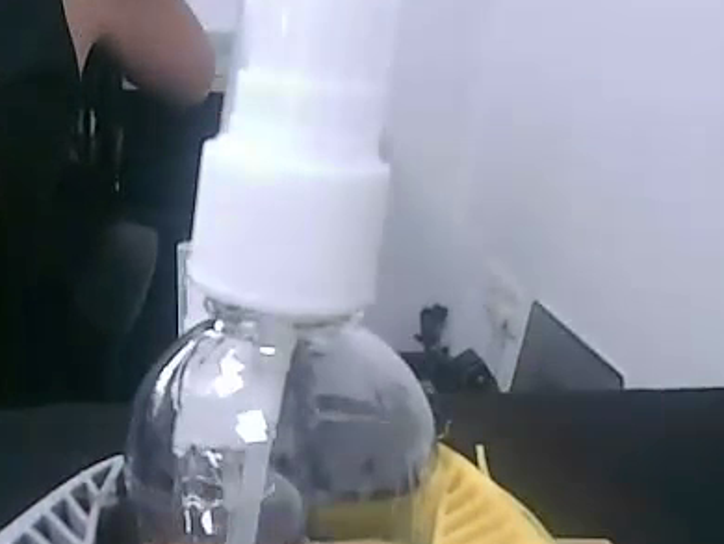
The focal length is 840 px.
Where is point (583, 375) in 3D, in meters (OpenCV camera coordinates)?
(0.329, 0.157, 1.313)

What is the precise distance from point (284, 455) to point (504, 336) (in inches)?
59.29

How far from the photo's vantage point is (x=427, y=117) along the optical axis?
172.5cm

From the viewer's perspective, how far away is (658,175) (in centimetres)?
115.6

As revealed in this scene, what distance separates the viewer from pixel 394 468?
104 mm

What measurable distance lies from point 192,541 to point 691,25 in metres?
1.14

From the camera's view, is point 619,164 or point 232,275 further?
point 619,164

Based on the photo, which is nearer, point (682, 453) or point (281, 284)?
point (281, 284)

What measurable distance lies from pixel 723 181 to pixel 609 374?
329mm

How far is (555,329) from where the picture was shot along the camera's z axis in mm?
1394

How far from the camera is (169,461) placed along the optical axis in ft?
0.33

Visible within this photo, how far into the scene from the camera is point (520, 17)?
5.064ft

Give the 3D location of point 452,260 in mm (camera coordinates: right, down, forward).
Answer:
(186, -22, 1809)

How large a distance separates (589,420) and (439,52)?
1.32 m

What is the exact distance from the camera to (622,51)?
4.076ft

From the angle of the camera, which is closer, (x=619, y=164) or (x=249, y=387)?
(x=249, y=387)

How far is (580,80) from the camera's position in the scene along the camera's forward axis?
1.35 metres

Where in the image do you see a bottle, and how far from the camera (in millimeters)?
(275, 427), 100 millimeters
